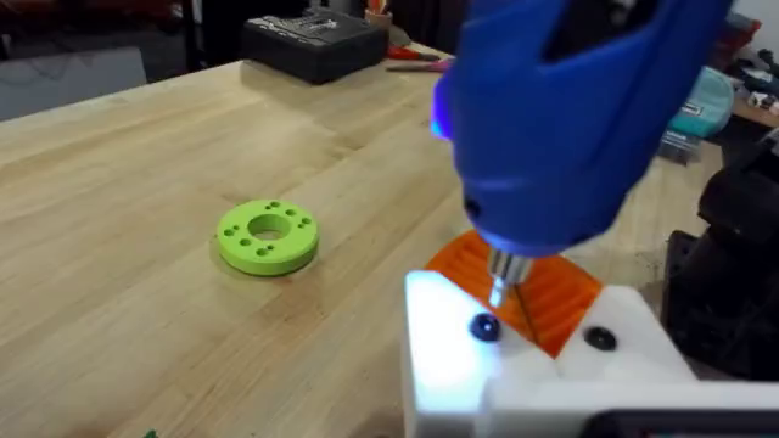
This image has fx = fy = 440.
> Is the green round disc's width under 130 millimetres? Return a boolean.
true
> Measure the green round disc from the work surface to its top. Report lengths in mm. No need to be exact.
Its top is 21 millimetres up.
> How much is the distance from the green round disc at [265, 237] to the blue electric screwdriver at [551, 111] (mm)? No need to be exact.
About 366 millimetres apart.
